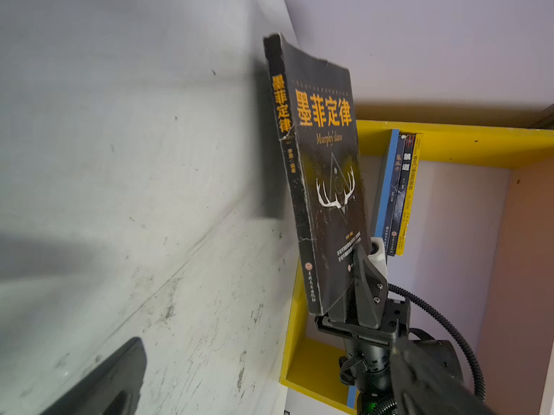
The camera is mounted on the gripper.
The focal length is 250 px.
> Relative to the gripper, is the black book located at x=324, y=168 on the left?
No
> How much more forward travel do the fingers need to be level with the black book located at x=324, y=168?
16.3 centimeters in the pointing direction.
